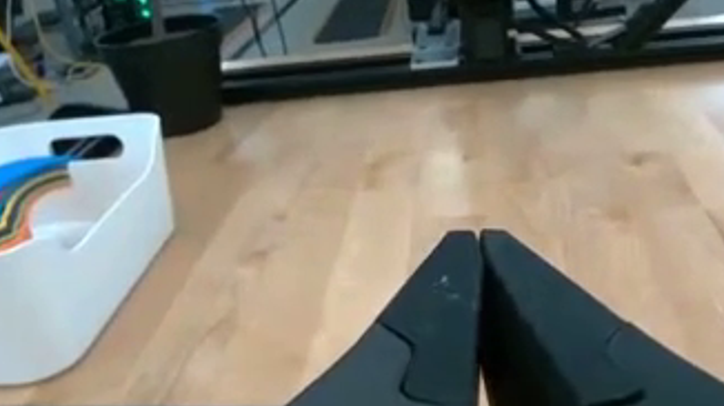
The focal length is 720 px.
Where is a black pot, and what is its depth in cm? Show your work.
Location: (167, 67)
Edge pixels: (120, 88), (220, 66)
Size in pixels = √((220 − 120)² + (88 − 66)²) = 102 px
Actual size ≈ 9.6 cm
Distance = focal length × actual size ÷ size in pixels = 720 × 9.6 ÷ 102 = 67.8 cm
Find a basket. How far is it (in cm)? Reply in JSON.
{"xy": [3, 322], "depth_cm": 35.8}
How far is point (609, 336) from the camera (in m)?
0.071
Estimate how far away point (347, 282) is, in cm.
43.7
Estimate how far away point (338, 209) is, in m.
0.527
